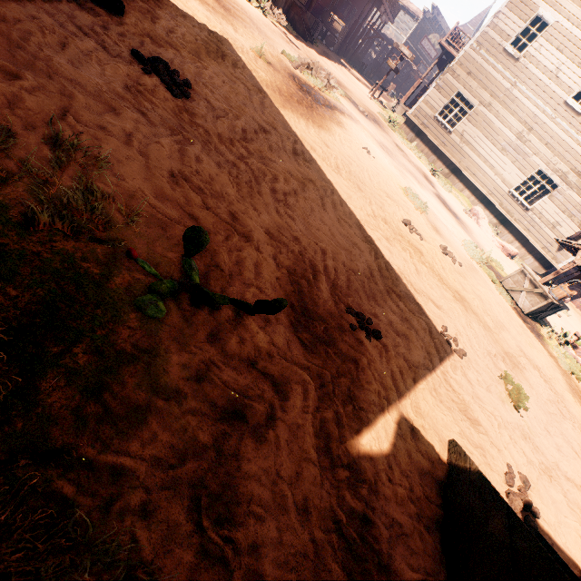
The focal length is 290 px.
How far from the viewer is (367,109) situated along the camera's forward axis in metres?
15.5

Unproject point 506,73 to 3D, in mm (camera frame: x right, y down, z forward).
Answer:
(10901, -10947, 14688)

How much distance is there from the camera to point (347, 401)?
7.45 feet

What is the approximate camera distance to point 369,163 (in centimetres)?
812

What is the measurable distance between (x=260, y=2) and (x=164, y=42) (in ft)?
43.1

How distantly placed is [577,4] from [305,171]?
18.0 meters

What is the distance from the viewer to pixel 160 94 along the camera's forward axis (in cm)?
340

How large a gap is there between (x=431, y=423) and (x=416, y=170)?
41.8 ft

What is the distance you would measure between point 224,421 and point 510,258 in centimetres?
1640

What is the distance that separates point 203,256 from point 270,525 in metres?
1.68

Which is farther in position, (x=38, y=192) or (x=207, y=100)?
(x=207, y=100)

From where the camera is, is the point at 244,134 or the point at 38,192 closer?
the point at 38,192

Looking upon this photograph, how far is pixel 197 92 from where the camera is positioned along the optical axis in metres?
4.41

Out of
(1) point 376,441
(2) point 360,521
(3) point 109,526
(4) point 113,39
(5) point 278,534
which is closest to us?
(3) point 109,526

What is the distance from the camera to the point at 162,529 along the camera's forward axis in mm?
1153

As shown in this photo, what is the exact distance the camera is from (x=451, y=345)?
14.1 feet

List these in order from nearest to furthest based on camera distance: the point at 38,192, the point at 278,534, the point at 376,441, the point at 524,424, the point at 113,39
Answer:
1. the point at 278,534
2. the point at 38,192
3. the point at 376,441
4. the point at 113,39
5. the point at 524,424

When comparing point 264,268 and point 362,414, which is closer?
point 362,414

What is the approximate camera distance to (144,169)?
2.32 metres

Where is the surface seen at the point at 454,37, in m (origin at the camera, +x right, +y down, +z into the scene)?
(10.54, -16.26, 18.69)

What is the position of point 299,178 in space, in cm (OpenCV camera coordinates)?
(14, -182, 470)

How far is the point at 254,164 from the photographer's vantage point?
13.2 ft

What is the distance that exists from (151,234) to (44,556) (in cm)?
163
